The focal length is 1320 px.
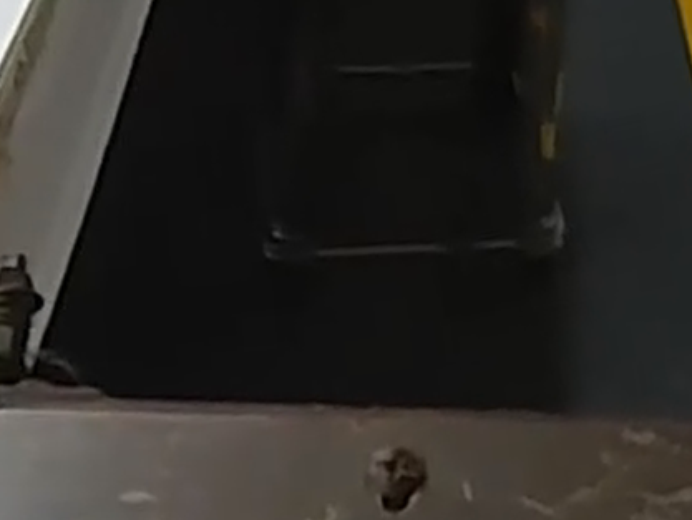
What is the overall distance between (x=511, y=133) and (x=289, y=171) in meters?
0.283

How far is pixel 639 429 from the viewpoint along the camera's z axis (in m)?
0.331

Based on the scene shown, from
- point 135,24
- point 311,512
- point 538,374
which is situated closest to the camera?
point 311,512

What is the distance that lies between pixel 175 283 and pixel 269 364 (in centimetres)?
17.3

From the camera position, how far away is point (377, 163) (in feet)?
5.314

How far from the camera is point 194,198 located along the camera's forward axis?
1687 mm

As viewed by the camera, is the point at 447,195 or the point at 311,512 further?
the point at 447,195

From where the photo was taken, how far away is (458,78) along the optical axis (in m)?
1.644

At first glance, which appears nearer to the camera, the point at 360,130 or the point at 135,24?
the point at 135,24

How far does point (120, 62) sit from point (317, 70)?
0.719m

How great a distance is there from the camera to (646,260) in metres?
1.741

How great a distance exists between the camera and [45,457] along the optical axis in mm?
322

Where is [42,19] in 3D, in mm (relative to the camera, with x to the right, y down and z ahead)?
(-163, -130, 713)

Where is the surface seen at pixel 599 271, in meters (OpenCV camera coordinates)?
(0.334, 0.015, 1.728)

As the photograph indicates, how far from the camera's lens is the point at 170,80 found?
1.742 m

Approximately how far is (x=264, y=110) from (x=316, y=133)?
7.8 cm

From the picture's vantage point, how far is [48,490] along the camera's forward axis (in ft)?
1.040

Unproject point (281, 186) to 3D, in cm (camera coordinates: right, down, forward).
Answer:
(-8.0, -9.0, 163.1)

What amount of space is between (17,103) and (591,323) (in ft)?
3.627

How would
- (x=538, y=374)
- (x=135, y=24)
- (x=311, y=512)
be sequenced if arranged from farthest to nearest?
1. (x=538, y=374)
2. (x=135, y=24)
3. (x=311, y=512)

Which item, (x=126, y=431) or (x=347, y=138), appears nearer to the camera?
(x=126, y=431)

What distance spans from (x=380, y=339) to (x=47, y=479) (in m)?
1.269

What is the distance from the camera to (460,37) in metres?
1.649
